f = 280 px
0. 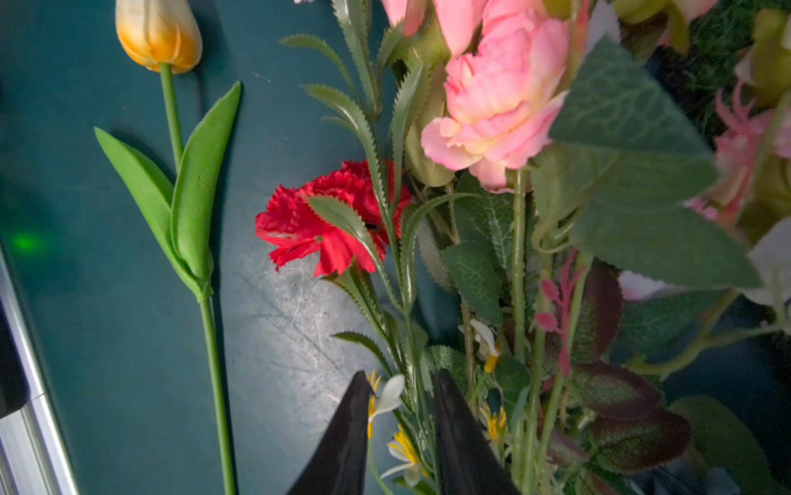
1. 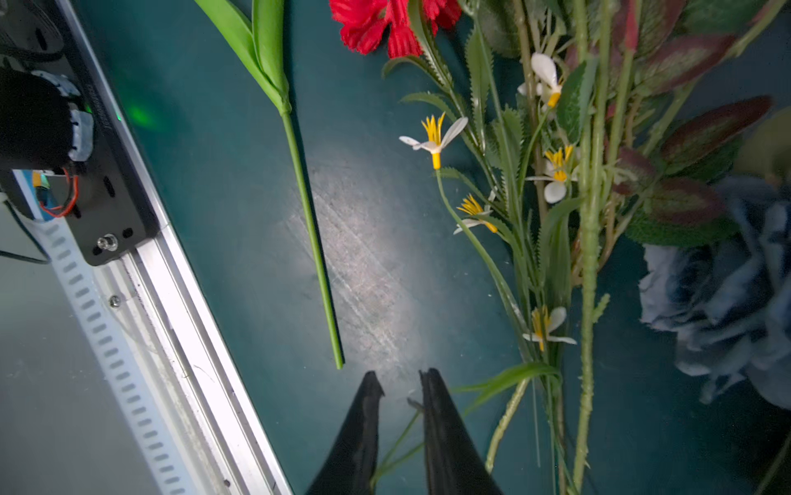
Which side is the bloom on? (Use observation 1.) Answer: right
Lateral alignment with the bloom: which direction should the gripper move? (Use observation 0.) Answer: left
